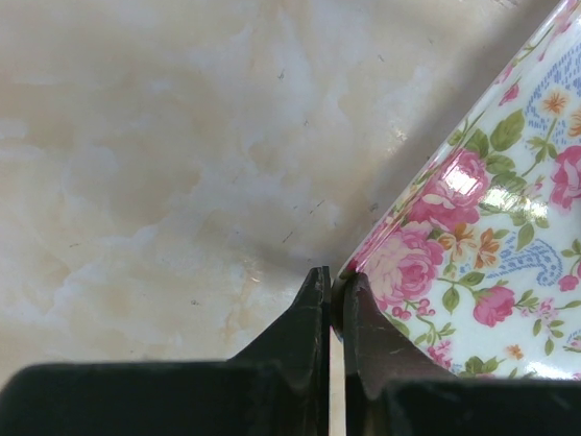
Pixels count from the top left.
Quick sanity check: the floral mat near (555,112) more than 90 millimetres out from the camera?
yep
Checking: how far is pixel (543,371) from my camera right now? (Unit: millimeters) Number only.
158
Find the depth of pixel (476,4). (Unit: millimeters) Number only.
120
Say which is nearer to the lens: pixel (281,13) or pixel (564,368).
pixel (281,13)
Give me the depth of pixel (195,34). (Unit: millimeters) Number only.
130
